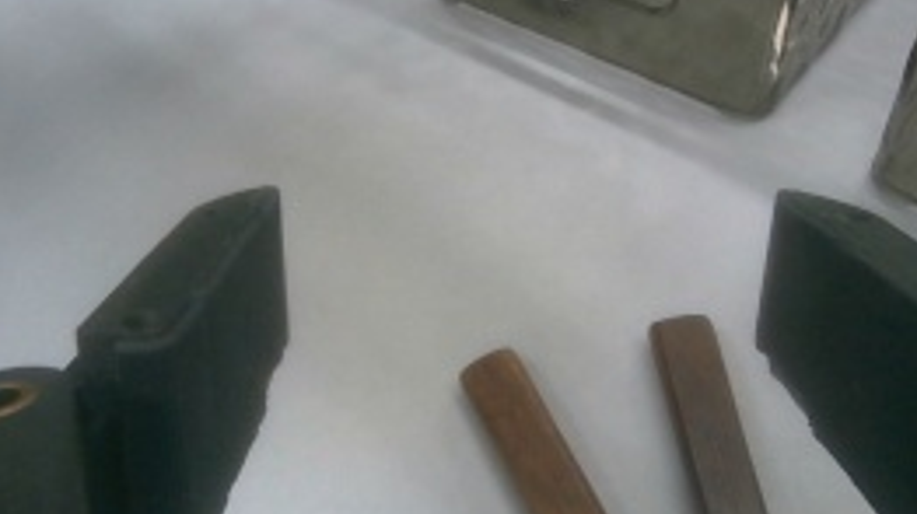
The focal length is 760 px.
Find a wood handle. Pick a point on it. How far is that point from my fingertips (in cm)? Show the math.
Where the fingertips would meet: at (514, 230), depth ≈ 11.2 cm
Wood handle: at (502, 393), depth ≈ 18.9 cm
Ahead = object depth - fingertip depth = 18.9 - 11.2 = 7.7 cm
Right of the fingertips ≈ 0.3 cm
Down from the fingertips ≈ 4.5 cm
Straight-line distance = √(ahead² + right² + down²) = √(7.7² + 0.3² + 4.5²) = 8.9 cm
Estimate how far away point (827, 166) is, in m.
0.237
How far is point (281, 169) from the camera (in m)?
0.270
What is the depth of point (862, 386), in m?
0.081
